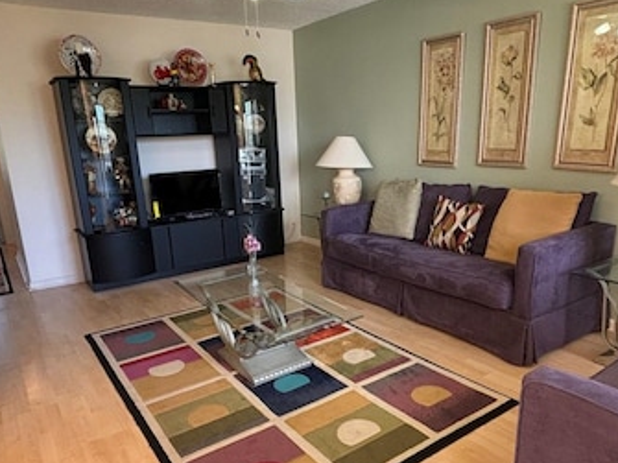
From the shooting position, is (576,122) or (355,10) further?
(355,10)

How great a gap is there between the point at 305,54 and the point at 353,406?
155 inches

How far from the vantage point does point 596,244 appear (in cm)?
265

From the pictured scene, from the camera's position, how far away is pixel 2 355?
287 cm

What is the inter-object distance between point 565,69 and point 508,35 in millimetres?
473

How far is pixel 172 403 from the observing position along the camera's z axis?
2.24 m

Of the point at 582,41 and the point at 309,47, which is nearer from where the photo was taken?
the point at 582,41

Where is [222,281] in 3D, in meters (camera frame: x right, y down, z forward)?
(-0.57, 0.34, 3.05)

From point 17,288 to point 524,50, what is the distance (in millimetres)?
4472

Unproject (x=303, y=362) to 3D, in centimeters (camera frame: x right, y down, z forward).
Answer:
(-3, 74, 255)

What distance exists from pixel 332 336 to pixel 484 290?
0.95 meters

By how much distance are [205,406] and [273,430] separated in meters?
0.40

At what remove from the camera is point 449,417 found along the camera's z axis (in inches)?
80.9

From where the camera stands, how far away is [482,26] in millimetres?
3323

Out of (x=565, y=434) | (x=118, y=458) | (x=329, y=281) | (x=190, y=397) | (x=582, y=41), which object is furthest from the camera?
(x=329, y=281)

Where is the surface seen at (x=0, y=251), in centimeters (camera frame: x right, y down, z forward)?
(-373, 28, 569)

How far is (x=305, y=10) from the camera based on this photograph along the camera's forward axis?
434 centimetres

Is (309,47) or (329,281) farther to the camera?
(309,47)

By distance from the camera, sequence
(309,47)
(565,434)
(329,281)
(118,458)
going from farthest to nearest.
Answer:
(309,47) > (329,281) > (118,458) > (565,434)

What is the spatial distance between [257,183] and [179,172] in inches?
29.7

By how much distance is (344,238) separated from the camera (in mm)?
3603

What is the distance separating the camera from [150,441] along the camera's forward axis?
1960 mm

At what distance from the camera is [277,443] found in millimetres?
1908
